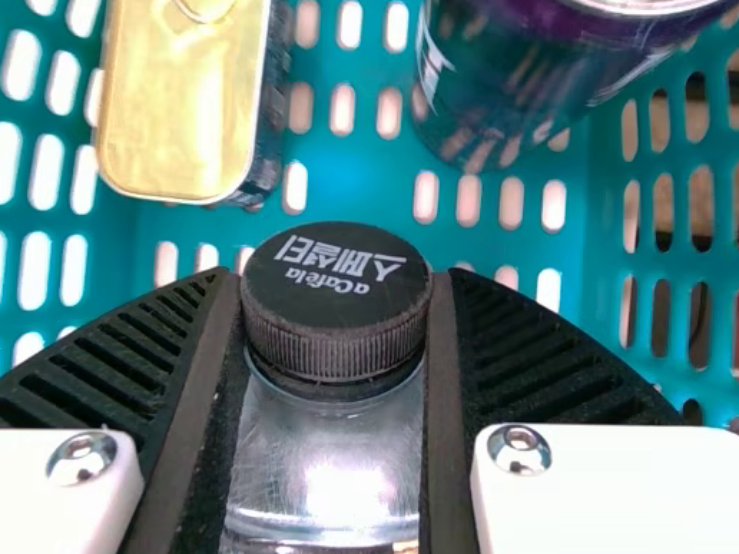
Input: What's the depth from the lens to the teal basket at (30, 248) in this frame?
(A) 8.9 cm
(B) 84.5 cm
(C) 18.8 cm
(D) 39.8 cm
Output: C
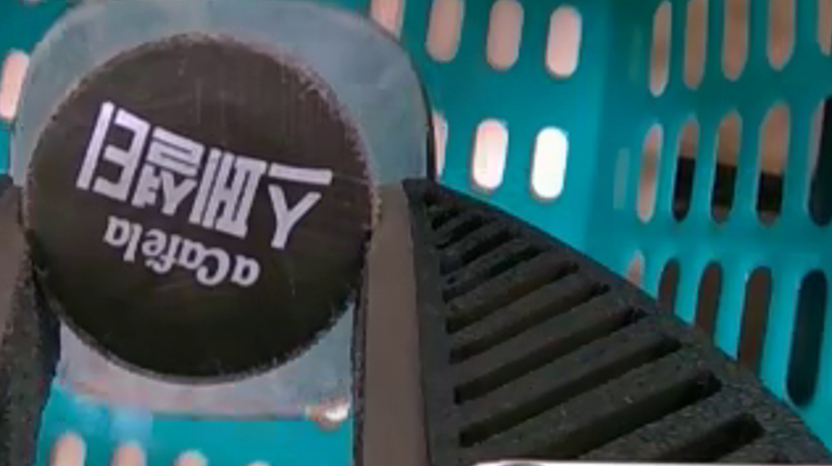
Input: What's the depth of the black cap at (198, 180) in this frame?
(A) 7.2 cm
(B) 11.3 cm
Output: B
